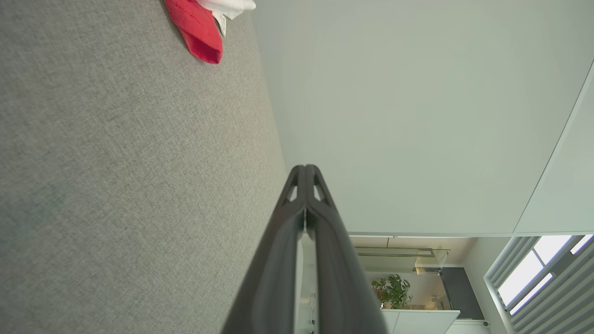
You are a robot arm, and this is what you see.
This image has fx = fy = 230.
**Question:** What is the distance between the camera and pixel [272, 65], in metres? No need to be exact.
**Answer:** 0.66

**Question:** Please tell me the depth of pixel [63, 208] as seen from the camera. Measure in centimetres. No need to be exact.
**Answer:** 11

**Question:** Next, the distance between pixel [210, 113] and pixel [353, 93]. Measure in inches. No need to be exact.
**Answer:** 22

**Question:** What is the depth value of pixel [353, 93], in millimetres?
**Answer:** 670

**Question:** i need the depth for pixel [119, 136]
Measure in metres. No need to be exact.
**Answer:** 0.13

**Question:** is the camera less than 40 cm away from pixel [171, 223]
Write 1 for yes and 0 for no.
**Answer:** 1

